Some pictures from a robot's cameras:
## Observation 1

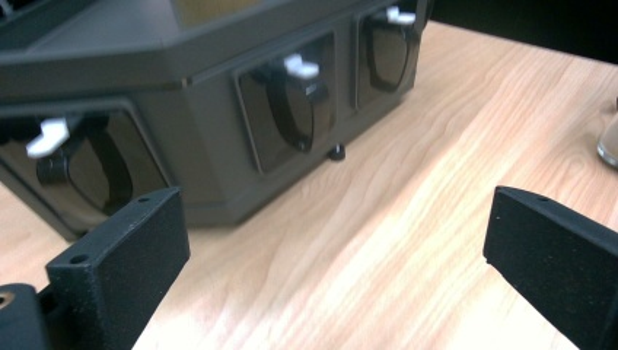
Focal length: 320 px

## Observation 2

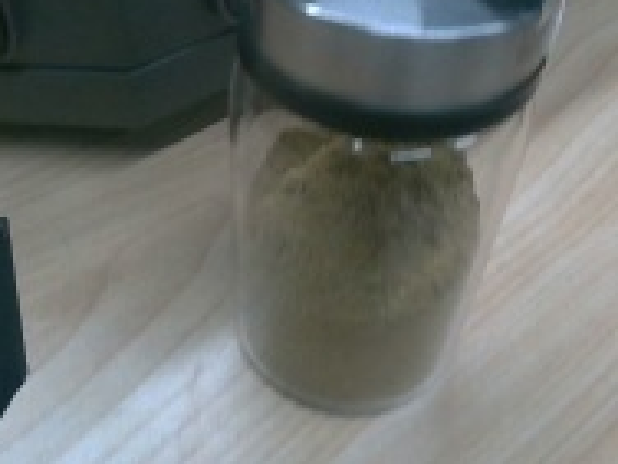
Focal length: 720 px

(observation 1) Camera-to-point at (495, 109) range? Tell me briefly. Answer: Maybe 0.339 m.
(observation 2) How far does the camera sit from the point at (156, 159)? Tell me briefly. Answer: 0.226 m from the camera.
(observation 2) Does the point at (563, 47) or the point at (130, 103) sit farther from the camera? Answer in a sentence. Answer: The point at (563, 47) is deeper.
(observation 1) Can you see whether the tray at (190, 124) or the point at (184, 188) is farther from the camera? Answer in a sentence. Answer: The point at (184, 188) is the farther one.
